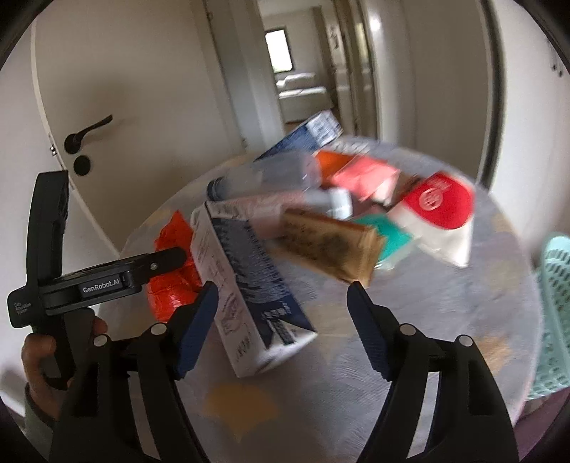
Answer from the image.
<question>Estimate how far from the lens the surface at (x=191, y=190) is.</question>
<answer>around 39.3 centimetres</answer>
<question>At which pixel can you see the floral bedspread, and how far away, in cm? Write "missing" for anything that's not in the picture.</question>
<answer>missing</answer>
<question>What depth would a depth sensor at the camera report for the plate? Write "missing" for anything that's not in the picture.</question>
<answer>missing</answer>
<question>Answer this for the image: the surface at (x=459, y=294) closer to the camera than the surface at (x=269, y=326)? (yes/no)</question>
<answer>no</answer>
